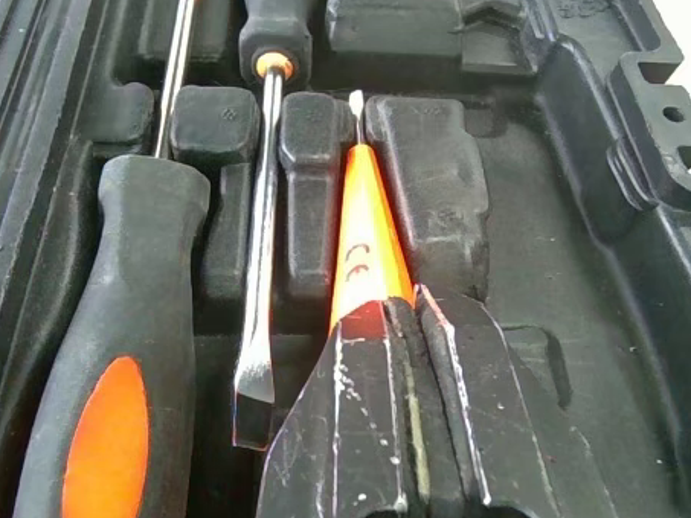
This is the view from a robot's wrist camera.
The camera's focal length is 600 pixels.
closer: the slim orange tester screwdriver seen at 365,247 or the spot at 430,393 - The spot at 430,393
